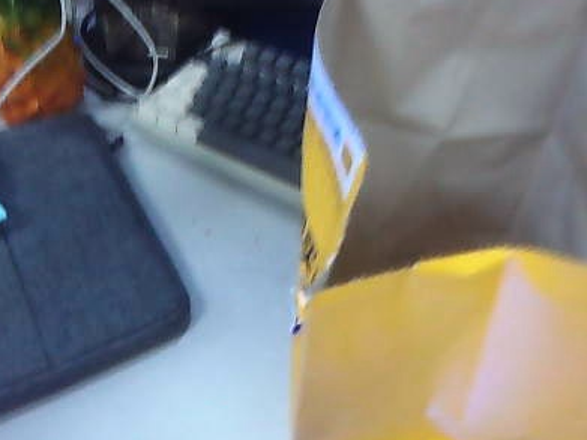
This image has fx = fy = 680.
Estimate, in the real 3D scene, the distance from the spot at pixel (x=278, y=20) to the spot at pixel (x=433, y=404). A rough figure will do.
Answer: 53 centimeters
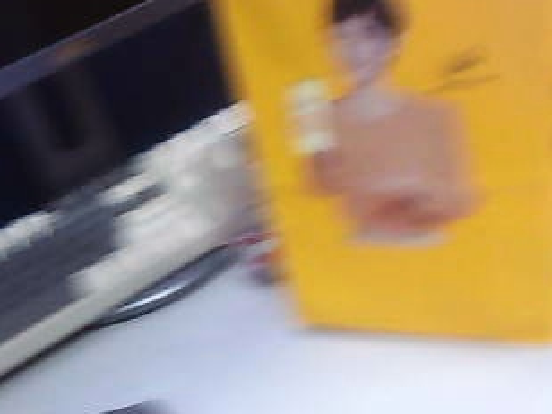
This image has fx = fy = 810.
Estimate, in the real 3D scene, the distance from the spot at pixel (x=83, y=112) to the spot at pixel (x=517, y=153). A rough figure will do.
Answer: 39 centimeters
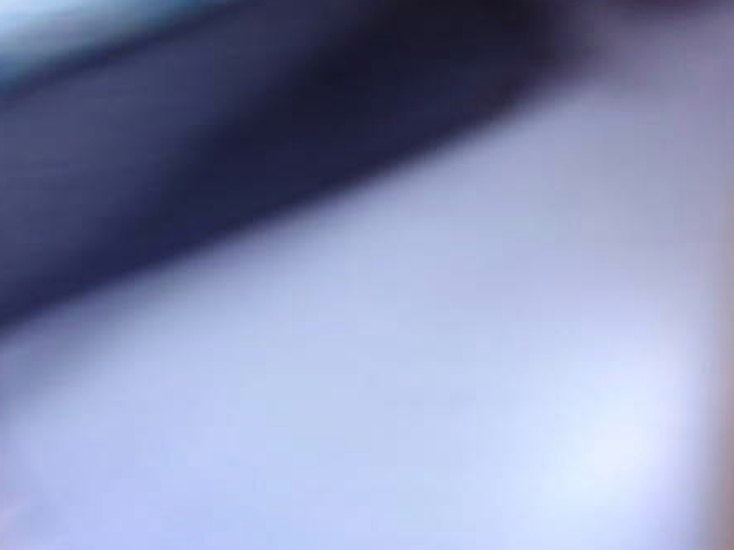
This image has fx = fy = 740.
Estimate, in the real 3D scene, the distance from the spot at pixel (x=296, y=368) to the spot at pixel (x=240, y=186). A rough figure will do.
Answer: 9 centimeters
